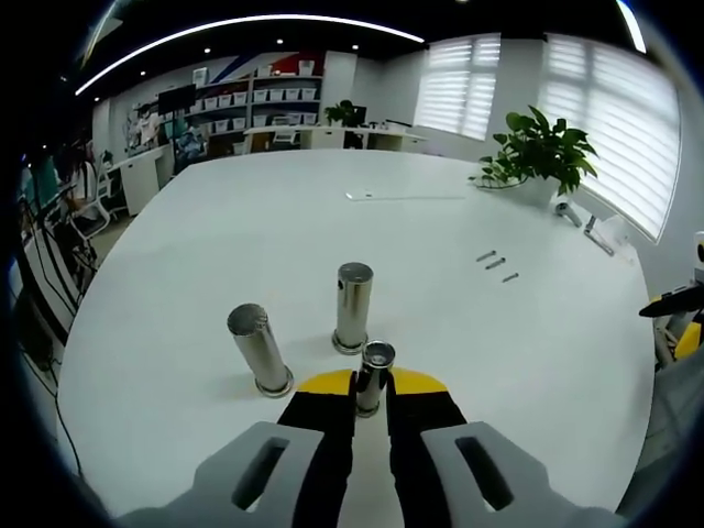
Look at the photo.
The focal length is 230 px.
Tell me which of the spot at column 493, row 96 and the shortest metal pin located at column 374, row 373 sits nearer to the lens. The shortest metal pin located at column 374, row 373.
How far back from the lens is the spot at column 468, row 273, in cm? 25.6 cm.
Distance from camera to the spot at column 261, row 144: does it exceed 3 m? Yep.
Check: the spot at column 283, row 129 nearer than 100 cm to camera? Nope.
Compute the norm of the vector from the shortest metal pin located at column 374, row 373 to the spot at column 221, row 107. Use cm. 522.1 cm.
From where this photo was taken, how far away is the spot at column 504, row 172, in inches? 24.5 in.
